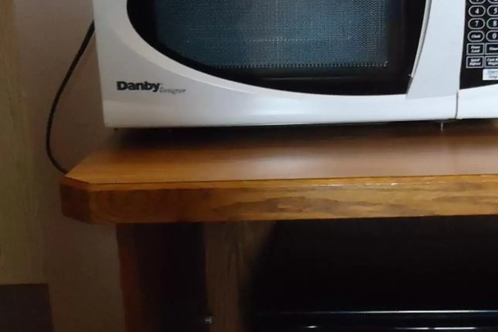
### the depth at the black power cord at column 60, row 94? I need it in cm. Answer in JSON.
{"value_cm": 133}

